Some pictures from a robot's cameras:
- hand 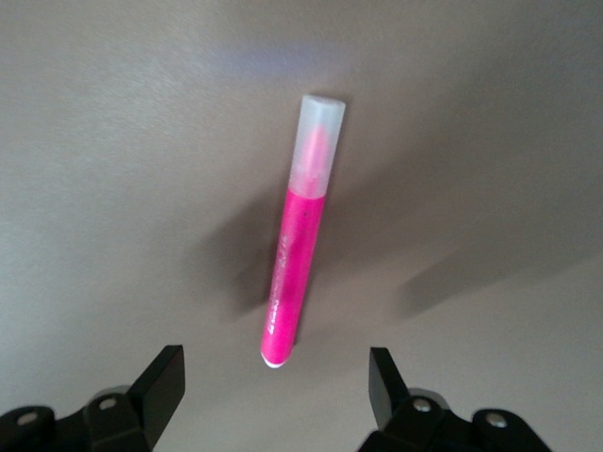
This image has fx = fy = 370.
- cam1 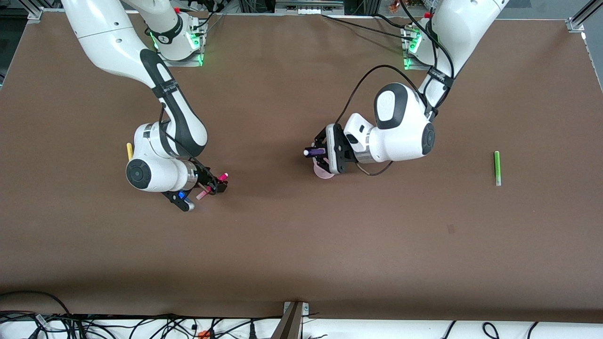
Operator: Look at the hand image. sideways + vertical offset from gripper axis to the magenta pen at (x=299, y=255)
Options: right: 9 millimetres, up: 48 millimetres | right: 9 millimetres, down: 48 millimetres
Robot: right: 9 millimetres, up: 48 millimetres
